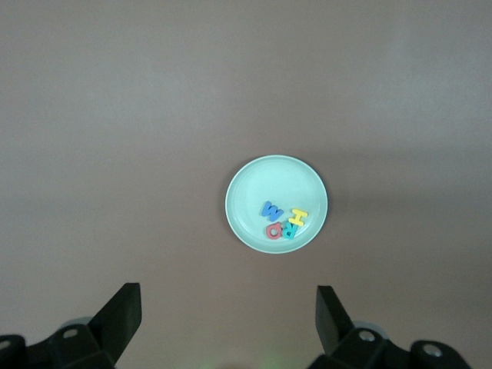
Q: Is the mint plate at pixel 269,181 on the left or right of the gripper as seen in the photo?
A: Right!
Q: Project the fingertip-to-mint plate at pixel 269,181 vector onto the approach axis: how long is it, in cm?
A: I'd say 43.8 centimeters.
Q: The mint plate at pixel 269,181 - up or down from the gripper axis in the wrist image?
A: Up.
